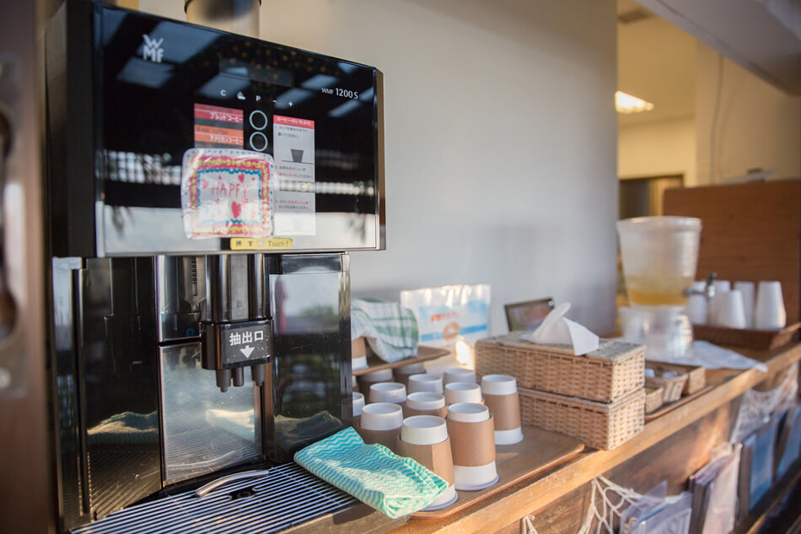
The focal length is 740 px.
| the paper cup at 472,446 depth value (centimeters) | 92.5 |
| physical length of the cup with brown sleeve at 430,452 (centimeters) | 11.2 |
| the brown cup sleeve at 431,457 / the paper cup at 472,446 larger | paper cup |
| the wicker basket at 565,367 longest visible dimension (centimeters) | 26.4 |
